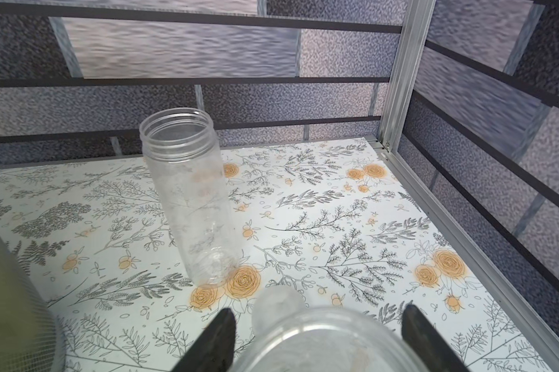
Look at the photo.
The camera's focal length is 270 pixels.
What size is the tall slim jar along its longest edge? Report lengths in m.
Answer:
0.180
